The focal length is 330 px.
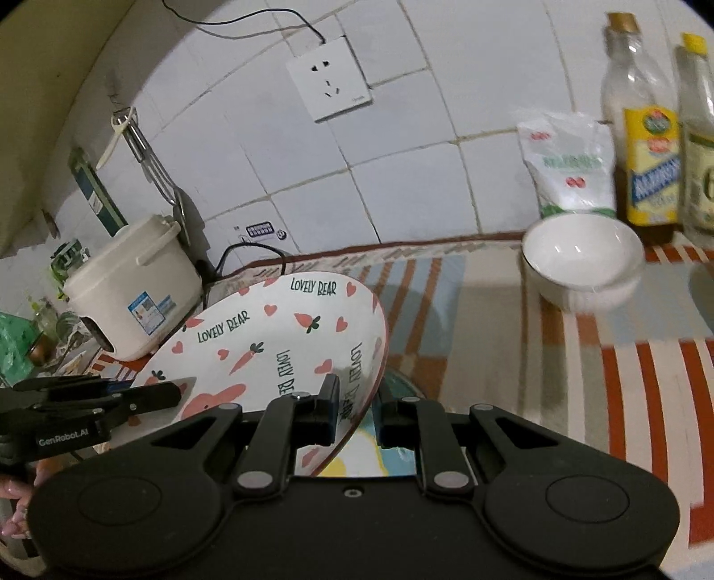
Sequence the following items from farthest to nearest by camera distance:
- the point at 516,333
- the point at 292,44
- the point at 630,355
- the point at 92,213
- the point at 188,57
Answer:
the point at 92,213 > the point at 188,57 > the point at 292,44 > the point at 516,333 > the point at 630,355

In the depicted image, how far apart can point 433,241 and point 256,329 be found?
0.986 feet

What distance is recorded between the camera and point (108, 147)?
44.1 centimetres

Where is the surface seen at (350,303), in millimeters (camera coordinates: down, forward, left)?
(-4, 200, 1)

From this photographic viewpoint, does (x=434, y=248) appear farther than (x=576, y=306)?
Yes

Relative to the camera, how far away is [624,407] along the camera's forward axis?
175 millimetres

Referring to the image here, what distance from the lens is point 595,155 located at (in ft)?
0.850

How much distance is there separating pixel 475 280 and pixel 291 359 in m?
0.236

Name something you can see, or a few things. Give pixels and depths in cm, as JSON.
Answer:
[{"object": "cream rice cooker", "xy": [130, 286], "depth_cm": 48.0}, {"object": "white bag", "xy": [571, 165], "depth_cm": 28.2}, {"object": "white plate", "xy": [268, 330], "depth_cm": 23.2}]

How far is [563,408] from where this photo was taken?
202 mm

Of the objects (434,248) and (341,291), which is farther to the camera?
(434,248)

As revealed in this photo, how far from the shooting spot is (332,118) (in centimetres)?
37.9

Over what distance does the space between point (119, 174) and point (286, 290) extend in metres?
0.672

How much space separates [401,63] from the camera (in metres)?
0.299

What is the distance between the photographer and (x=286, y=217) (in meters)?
0.527

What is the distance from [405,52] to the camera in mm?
287

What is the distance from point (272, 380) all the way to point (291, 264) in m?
0.388

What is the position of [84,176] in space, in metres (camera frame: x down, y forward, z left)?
(-0.344, 0.597, 0.693)
